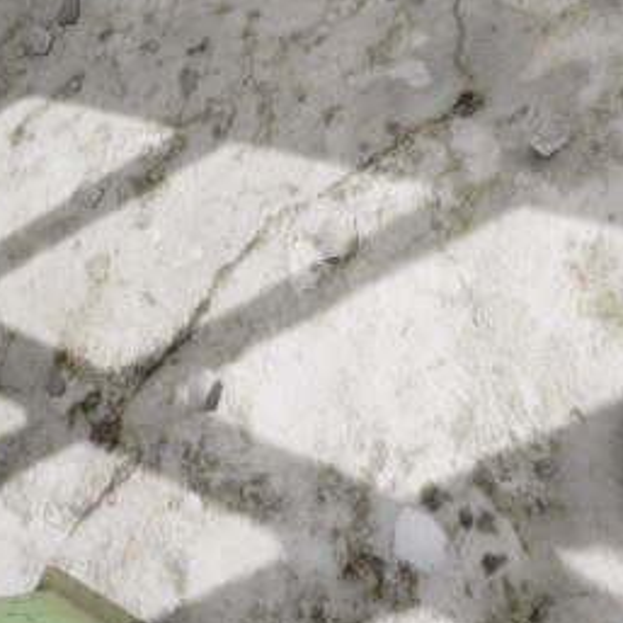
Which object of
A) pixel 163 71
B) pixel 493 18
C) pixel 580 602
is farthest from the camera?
pixel 163 71

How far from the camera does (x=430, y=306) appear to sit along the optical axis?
280 centimetres

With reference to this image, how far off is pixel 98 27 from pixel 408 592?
2976mm

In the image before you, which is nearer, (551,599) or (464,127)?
(551,599)

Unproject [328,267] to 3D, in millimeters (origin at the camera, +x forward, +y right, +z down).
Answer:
(3010, 70, -185)

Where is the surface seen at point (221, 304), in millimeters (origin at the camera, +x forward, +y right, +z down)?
(3184, -354, -51)

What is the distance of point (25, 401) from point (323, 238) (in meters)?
1.50

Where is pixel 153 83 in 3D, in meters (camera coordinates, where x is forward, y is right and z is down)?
(3.61, -0.75, -1.10)

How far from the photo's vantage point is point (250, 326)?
3.10 metres

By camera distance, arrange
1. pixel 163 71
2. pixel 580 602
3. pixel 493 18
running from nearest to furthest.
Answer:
pixel 580 602, pixel 493 18, pixel 163 71

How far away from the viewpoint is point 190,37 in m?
3.57

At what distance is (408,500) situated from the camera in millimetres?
2711

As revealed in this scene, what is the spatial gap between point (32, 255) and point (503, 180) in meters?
2.19

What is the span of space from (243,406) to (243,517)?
0.38 meters

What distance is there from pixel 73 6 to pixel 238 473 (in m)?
2.56

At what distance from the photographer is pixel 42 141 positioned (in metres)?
3.83

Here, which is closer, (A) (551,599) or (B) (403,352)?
(A) (551,599)

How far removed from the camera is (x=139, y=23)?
3.74m

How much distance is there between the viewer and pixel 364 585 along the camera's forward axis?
107 inches

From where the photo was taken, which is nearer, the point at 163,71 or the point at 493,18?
the point at 493,18

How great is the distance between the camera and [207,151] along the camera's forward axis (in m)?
3.38

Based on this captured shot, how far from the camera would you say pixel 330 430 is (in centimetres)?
288

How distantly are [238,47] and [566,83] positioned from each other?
151 centimetres
